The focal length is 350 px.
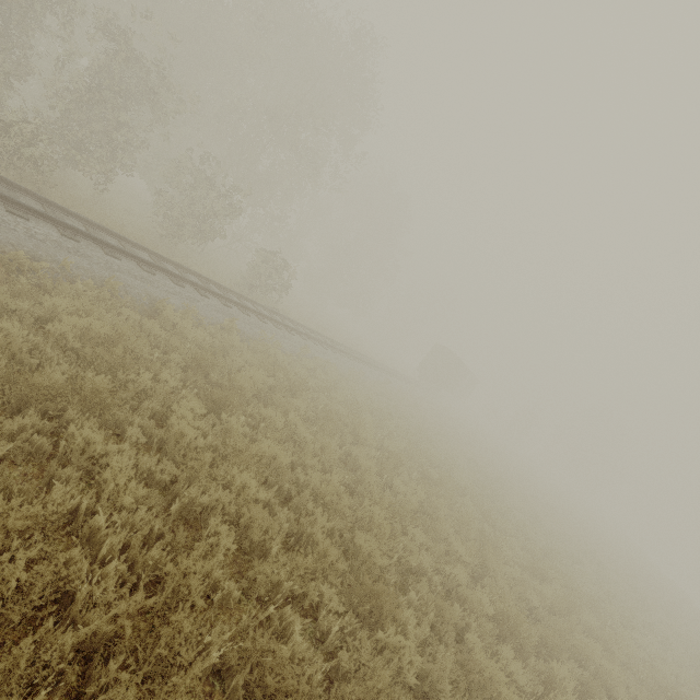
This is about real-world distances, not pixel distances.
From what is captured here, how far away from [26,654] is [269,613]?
2121 mm

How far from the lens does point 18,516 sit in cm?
277

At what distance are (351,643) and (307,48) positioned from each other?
28987mm

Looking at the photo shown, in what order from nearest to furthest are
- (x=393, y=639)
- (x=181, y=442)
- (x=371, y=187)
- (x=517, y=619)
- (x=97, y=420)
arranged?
(x=393, y=639)
(x=97, y=420)
(x=181, y=442)
(x=517, y=619)
(x=371, y=187)

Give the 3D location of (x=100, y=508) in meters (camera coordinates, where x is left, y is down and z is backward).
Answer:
(2.51, 1.59, -3.51)

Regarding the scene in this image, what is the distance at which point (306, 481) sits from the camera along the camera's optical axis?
664cm

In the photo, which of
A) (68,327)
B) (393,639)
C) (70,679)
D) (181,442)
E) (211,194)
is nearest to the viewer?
(70,679)

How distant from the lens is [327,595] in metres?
4.42

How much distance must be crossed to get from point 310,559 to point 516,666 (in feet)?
13.4

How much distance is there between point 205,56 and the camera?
2097 cm

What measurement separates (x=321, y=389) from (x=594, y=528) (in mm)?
27817

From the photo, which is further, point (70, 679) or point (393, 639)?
point (393, 639)

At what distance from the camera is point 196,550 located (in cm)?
343

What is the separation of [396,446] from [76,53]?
1745cm

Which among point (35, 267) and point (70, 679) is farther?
point (35, 267)

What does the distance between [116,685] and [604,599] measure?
1559 cm

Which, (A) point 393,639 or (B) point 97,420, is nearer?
(A) point 393,639

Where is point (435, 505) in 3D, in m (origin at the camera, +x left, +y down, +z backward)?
(-2.32, 4.22, -9.47)

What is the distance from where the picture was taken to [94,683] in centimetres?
246

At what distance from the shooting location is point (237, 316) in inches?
503

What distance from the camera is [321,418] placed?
971cm

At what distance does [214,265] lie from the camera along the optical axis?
21.3 meters

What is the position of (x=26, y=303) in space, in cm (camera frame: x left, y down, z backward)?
(529, -76, -573)
